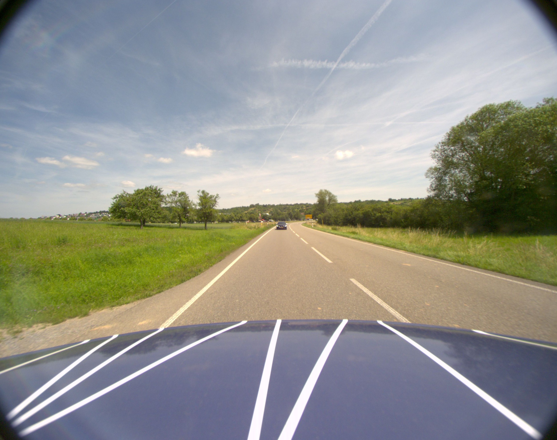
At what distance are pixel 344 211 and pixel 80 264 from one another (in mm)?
64244

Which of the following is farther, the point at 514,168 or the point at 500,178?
the point at 500,178

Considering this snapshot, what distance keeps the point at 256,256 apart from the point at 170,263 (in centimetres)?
359

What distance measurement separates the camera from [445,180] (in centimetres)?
2857

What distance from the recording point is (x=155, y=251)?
351 inches

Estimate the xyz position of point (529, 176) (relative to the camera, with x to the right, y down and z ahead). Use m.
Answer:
(22.97, -4.24, 17.95)

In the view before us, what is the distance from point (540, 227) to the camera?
19854 mm

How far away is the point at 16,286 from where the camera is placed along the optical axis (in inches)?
183

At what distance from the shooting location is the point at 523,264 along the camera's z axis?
6.40 metres

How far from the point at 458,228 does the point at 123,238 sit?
41.7m

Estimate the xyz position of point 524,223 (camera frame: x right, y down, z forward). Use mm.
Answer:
(25972, 165, 20749)

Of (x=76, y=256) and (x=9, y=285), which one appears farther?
(x=76, y=256)

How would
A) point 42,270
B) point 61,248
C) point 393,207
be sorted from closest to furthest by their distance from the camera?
point 42,270, point 61,248, point 393,207

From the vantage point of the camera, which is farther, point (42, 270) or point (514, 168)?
point (514, 168)

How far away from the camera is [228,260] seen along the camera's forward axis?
8431 mm

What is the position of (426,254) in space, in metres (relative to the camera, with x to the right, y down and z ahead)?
(6.22, 1.38, 8.29)

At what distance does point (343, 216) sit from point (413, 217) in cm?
2502

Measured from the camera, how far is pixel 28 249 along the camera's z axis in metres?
7.61

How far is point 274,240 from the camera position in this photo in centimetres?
1617

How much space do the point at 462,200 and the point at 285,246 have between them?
2587 cm

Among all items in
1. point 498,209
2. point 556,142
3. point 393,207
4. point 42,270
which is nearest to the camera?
point 42,270

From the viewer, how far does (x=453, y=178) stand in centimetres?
2837

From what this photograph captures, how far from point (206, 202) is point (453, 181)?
3654cm
